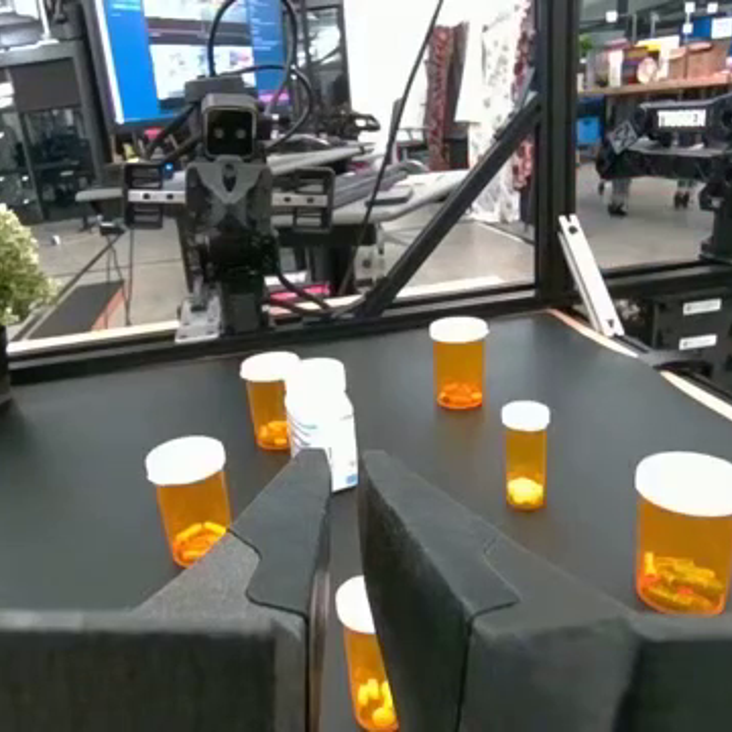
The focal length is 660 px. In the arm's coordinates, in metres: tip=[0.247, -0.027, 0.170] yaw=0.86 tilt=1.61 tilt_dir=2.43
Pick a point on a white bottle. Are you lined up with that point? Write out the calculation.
White bottle: at (318, 405)
Spot straight below the gripper: below the picture
Error right in the picture ≈ 0.003 m
Error up in the picture ≈ 0.305 m
Picture right, in the arm's axes = (cos(yaw), sin(yaw)) = (cos(0.86), sin(0.86)) = (0.652, 0.758)
Picture up, in the arm's axes = (-sin(yaw), cos(yaw)) = (-0.758, 0.652)
Move = error right × picture right + error up × picture up = 0.003 × (0.652, 0.758) + 0.305 × (-0.758, 0.652) = (-0.229, 0.201) m
Goal = tip + move = (0.247, -0.027) + (-0.229, 0.201) = (0.018, 0.174) m
Distance to move = √((-0.229)² + 0.201²) = 0.305 m
Lined up (within 0.02 m)? 0.305 ≥ 0.02, so no
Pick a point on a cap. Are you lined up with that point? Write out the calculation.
Cap: at (186, 458)
Spot straight below the gripper: below the picture
Error right in the picture ≈ -0.078 m
Error up in the picture ≈ 0.251 m
Picture right, in the arm's axes = (cos(yaw), sin(yaw)) = (cos(0.86), sin(0.86)) = (0.652, 0.758)
Picture up, in the arm's axes = (-sin(yaw), cos(yaw)) = (-0.758, 0.652)
Move = error right × picture right + error up × picture up = -0.078 × (0.652, 0.758) + 0.251 × (-0.758, 0.652) = (-0.241, 0.105) m
Goal = tip + move = (0.247, -0.027) + (-0.241, 0.105) = (0.006, 0.078) m
Distance to move = √((-0.241)² + 0.105²) = 0.263 m
Lined up (within 0.02 m)? 0.263 ≥ 0.02, so no
